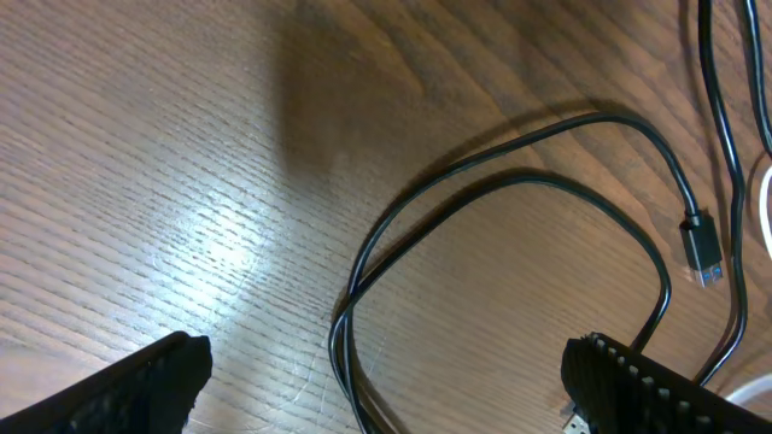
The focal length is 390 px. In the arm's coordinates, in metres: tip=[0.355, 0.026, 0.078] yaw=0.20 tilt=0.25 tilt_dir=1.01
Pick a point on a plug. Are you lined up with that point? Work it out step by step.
Plug: at (697, 227)
Where the gripper would land: (353, 238)
Offset right in the image ≈ 0.177 m
Offset up in the image ≈ 0.000 m
Image right, in the arm's axes = (cos(yaw), sin(yaw)) = (cos(0.20), sin(0.20)) = (0.980, 0.199)
Image up, in the arm's axes = (-sin(yaw), cos(yaw)) = (-0.199, 0.980)
Move = offset right * image right + offset up * image up = 0.177 * (0.980, 0.199) + 0.000 * (-0.199, 0.980) = (0.173, 0.035) m
Goal = tip + move = (0.355, 0.026) + (0.173, 0.035) = (0.528, 0.061) m
Distance to move = sqrt(0.173^2 + 0.035^2) = 0.177 m
Lined up (within 0.02 m)? 0.177 >= 0.02, so no
